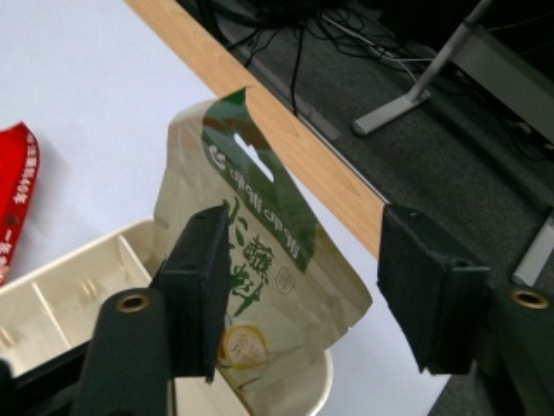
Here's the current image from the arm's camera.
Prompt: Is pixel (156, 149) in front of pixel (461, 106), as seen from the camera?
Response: Yes.

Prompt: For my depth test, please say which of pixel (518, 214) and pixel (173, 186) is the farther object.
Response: Pixel (518, 214).

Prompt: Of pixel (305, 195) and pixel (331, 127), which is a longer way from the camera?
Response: Pixel (331, 127).

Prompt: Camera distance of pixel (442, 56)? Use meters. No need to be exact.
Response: 1.4 m.

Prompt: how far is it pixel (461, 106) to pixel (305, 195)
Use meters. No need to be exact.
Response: 1.7 m.

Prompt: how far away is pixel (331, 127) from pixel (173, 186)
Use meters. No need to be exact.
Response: 1.3 m.

